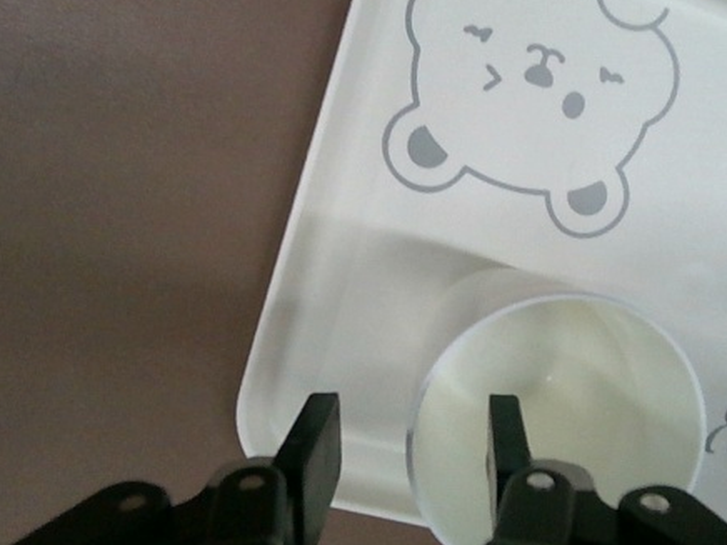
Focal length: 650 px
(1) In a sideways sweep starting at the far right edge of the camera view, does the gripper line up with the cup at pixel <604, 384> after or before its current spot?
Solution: Before.
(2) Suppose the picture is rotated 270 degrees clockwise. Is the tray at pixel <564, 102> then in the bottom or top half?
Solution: Top.
